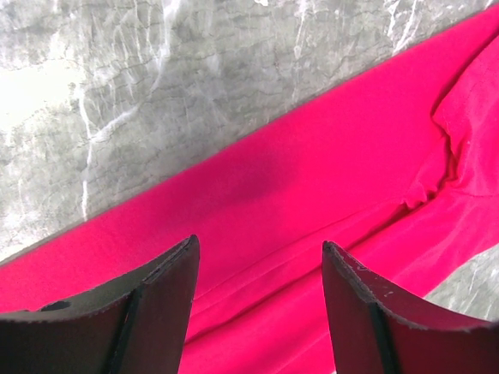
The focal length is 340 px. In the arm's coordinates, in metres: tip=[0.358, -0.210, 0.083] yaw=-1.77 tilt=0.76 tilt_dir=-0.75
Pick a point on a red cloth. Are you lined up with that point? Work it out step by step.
Red cloth: at (414, 166)
Spot straight below the gripper: (216, 212)
Error right in the image ≈ 0.156 m
Error up in the image ≈ 0.021 m
Image right, in the arm's axes = (cos(yaw), sin(yaw)) = (cos(-1.77), sin(-1.77)) = (-0.198, -0.980)
Image up, in the arm's axes = (-sin(yaw), cos(yaw)) = (0.980, -0.198)
Move = error right × image right + error up × image up = 0.156 × (-0.198, -0.980) + 0.021 × (0.980, -0.198) = (-0.010, -0.157) m
Target = tip + move = (0.358, -0.210) + (-0.010, -0.157) = (0.348, -0.367) m
Length of the move = √((-0.010)² + (-0.157)²) = 0.157 m
Lined up (within 0.02 m)? 0.157 ≥ 0.02, so no
